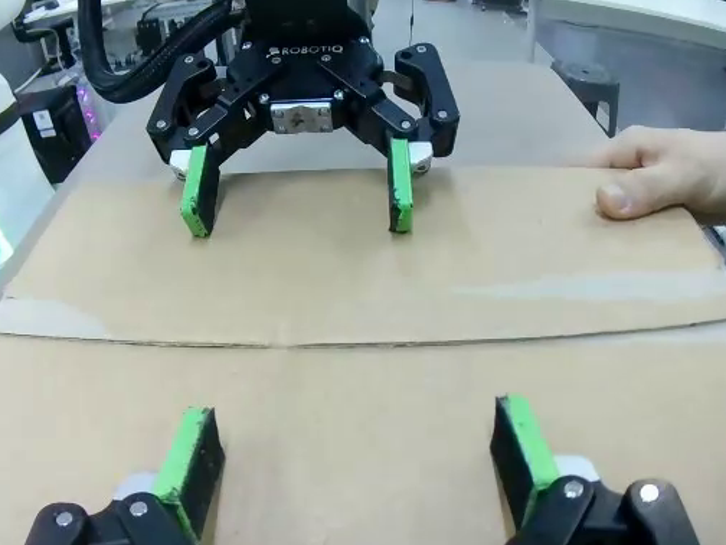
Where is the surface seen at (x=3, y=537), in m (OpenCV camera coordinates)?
(-0.116, 0.088, 0.126)

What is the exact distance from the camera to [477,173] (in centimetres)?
26.8

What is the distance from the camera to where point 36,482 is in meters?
0.14

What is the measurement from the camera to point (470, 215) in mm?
241

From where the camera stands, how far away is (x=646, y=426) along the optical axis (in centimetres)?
15.4

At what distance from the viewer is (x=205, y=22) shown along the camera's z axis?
10.89 inches

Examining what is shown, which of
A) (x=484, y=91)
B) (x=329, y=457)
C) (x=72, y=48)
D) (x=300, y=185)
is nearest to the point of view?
(x=329, y=457)

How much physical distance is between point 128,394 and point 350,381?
0.08 metres

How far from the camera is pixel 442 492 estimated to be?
0.473 ft

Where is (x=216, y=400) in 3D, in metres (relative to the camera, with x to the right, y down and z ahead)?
(-0.050, 0.044, 0.170)

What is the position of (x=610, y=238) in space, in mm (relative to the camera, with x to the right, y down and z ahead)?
(117, -16, 227)

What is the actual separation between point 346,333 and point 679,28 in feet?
5.09

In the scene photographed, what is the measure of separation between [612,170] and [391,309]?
6.66 inches

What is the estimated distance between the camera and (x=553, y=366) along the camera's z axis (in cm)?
17.6

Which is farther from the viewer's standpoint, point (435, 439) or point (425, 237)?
point (425, 237)

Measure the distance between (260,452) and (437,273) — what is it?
102 mm

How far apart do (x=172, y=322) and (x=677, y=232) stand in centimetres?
24.0

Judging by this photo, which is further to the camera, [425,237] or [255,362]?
[425,237]

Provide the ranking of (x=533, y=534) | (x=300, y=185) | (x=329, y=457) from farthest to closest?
(x=300, y=185) → (x=329, y=457) → (x=533, y=534)

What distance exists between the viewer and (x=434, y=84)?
9.33 inches

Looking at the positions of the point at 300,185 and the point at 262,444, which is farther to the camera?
the point at 300,185

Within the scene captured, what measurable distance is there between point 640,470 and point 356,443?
93mm

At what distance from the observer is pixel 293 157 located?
0.49 meters
